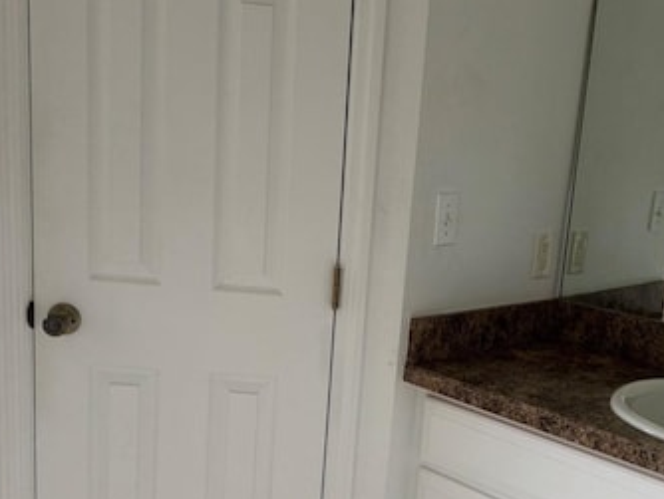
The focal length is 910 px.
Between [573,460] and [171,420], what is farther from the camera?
[171,420]

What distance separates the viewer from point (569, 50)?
2081mm

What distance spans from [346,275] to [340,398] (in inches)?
10.3

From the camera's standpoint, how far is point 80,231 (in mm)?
1841

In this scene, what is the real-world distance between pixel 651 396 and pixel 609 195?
565mm

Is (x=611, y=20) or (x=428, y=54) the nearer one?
(x=428, y=54)

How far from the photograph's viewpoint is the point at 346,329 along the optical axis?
6.08 ft

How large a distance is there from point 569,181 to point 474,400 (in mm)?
689

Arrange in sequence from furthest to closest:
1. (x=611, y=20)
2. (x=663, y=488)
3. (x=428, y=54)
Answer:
(x=611, y=20) → (x=428, y=54) → (x=663, y=488)

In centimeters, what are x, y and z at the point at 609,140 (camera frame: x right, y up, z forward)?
(66, 26, 212)

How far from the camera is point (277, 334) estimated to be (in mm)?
1862

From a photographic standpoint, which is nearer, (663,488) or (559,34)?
(663,488)

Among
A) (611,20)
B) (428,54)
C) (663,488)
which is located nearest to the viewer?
(663,488)

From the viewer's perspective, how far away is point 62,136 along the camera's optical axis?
181 centimetres

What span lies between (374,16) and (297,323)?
0.61m

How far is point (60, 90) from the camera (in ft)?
5.91

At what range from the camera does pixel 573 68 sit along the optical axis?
210 centimetres

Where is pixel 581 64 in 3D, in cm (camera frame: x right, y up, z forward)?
(59, 43, 212)

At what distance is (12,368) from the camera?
1.88 meters

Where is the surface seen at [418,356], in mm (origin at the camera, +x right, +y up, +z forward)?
(178, -221, 1859)

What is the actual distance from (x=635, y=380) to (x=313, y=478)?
0.72 metres

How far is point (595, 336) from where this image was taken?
84.1 inches

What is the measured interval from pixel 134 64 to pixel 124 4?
0.11 meters
